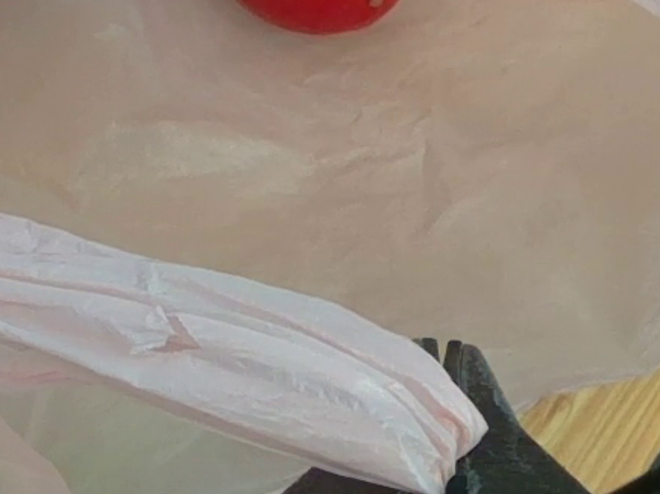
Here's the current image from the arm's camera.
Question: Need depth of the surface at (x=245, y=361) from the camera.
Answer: 0.104 metres

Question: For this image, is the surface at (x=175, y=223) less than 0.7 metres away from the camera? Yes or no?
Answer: yes

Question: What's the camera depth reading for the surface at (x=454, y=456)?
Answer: 0.099 metres

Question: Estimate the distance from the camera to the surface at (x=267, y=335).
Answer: 0.105 metres

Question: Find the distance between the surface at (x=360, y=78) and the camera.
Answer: 0.384 metres

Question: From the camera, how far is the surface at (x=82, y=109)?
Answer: 0.350 metres

